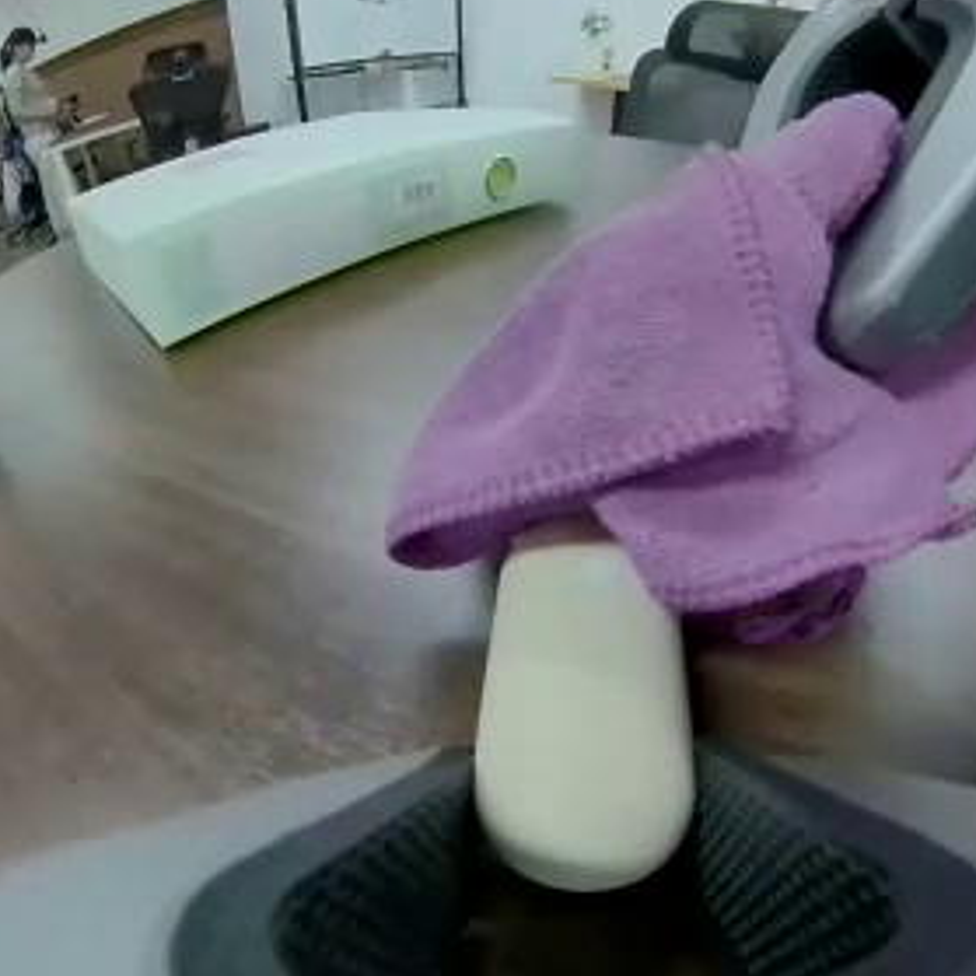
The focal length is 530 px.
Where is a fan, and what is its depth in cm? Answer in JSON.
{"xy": [589, 711], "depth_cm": 8.9}
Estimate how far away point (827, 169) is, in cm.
8.6
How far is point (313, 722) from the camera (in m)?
0.112
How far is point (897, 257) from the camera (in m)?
0.084
